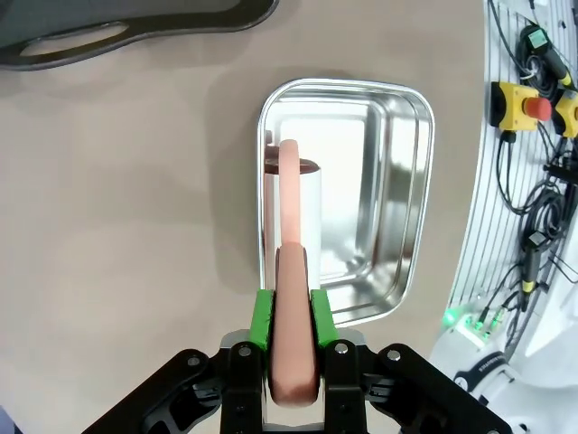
<question>How far does pixel (187,117) lie from the point of view of this shot? Measure in millimeters. Spell it out.</question>
<answer>two hundred twenty-one millimetres</answer>
<question>So how far is pixel (176,31) from pixel (454,252)? Measure in millimeters. Spell it out.</question>
<answer>three hundred forty-eight millimetres</answer>
<question>For this image, determine the depth of pixel (518,127). Measure in millimeters. Spell it out.</question>
<answer>four hundred twenty-nine millimetres</answer>
<question>Does the gap between the lens and pixel (458,351) exceed 300 millimetres?</question>
<answer>yes</answer>
